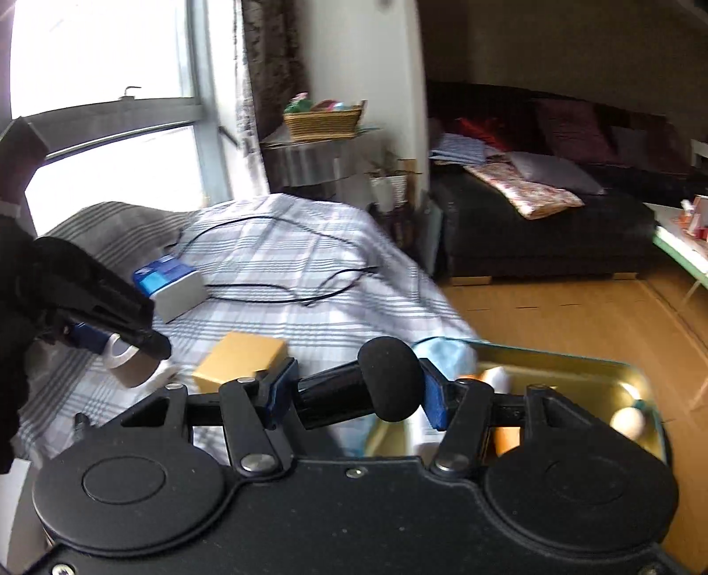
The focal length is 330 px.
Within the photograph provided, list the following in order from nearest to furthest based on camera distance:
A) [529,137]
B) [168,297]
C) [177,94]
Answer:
[168,297] → [177,94] → [529,137]

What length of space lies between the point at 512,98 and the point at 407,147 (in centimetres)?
143.1

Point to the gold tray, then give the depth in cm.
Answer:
(597,376), 31.3 cm

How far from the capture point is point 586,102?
6.014 ft

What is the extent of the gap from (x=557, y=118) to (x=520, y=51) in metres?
0.662

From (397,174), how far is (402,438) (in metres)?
1.155

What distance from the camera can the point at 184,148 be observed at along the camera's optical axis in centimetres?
130.9

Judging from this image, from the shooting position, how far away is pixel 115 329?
144 mm

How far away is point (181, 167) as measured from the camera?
131.3cm

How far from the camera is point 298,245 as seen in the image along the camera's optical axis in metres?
0.691

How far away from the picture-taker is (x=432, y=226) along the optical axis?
1196 millimetres

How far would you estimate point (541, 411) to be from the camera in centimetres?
7.1

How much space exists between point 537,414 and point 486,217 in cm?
108.0

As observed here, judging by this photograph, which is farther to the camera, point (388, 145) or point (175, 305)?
point (388, 145)

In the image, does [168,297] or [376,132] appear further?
[376,132]

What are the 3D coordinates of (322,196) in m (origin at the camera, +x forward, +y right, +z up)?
(1.135, -0.120, 0.325)

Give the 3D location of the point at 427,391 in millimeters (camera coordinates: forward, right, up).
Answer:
(115, 26, -38)

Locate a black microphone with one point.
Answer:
[375, 385]

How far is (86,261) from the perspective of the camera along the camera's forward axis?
0.380ft
